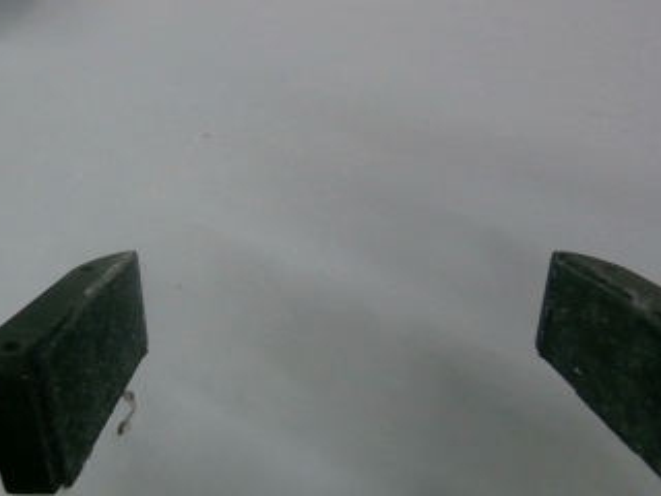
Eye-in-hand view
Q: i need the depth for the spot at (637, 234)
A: 0.135 meters
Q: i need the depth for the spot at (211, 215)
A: 0.145 meters
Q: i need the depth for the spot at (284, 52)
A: 0.176 meters
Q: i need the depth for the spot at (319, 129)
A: 0.158 meters
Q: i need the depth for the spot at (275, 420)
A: 0.116 meters
